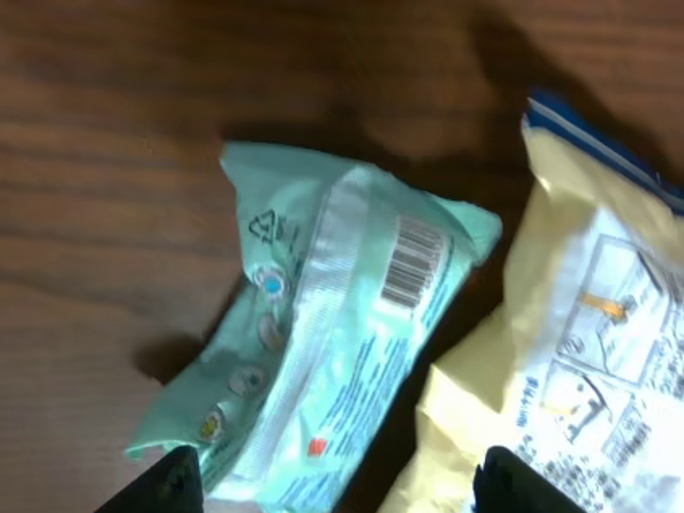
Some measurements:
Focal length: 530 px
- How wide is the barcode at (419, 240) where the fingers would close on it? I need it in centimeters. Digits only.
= 1.3
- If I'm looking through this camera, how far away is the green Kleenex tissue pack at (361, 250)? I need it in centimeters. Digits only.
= 13.8
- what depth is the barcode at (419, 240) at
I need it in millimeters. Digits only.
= 142
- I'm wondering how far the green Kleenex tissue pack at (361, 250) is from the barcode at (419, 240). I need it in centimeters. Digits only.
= 1.6
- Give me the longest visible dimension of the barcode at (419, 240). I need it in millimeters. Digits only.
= 23
